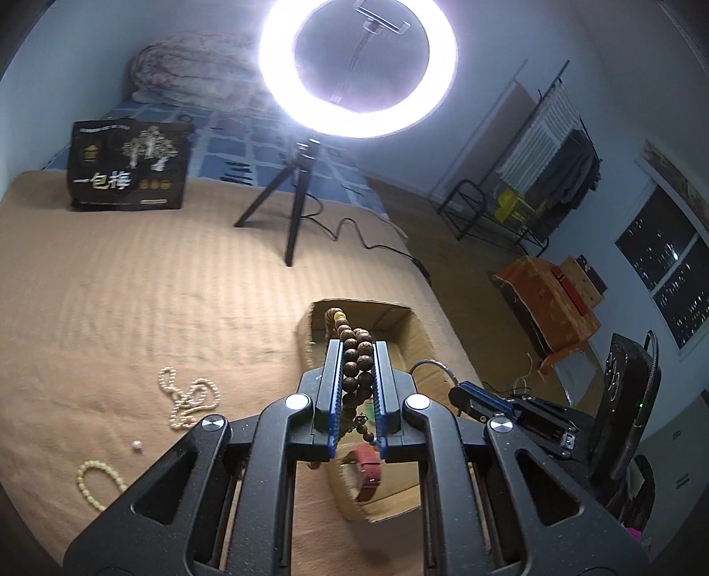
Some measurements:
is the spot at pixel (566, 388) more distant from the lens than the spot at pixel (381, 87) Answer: yes
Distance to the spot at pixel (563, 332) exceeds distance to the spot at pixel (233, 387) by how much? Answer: 94 centimetres
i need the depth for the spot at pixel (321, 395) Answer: 8 centimetres
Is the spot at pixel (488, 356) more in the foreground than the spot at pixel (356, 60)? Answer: no
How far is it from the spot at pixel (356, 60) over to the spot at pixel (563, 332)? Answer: 161 centimetres
